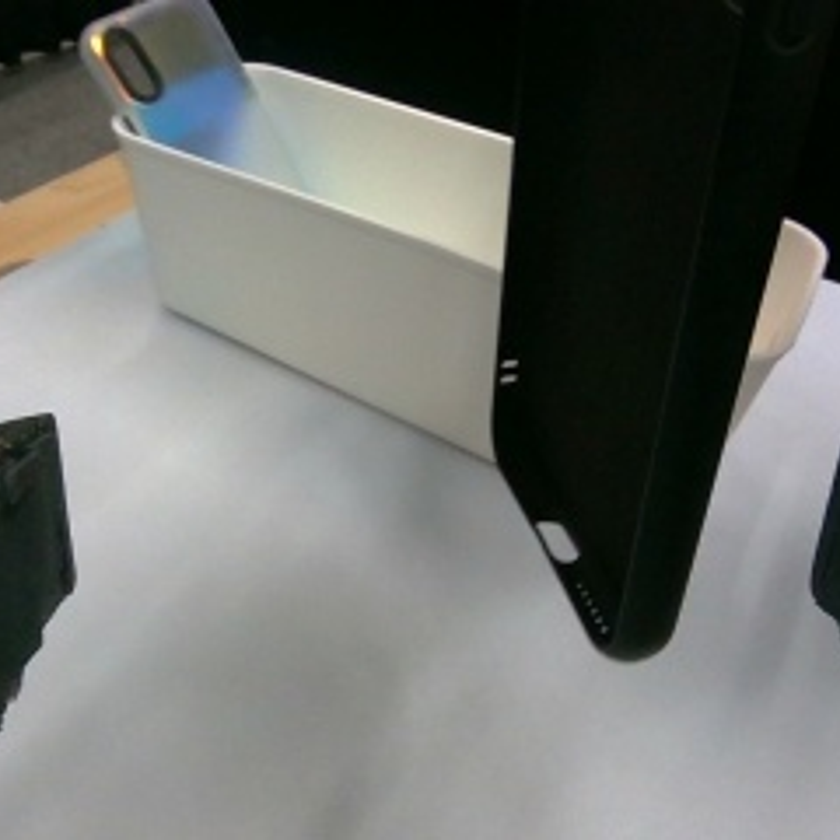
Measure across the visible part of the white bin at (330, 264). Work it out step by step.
Real size ≈ 12.7 cm
Opposite edges: (282, 357), (361, 96)
Size in pixels = √((361 - 282)² + (357 - 96)²) = 273 px
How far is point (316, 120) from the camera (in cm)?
36.7
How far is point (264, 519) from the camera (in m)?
0.29
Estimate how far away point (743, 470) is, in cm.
32.3
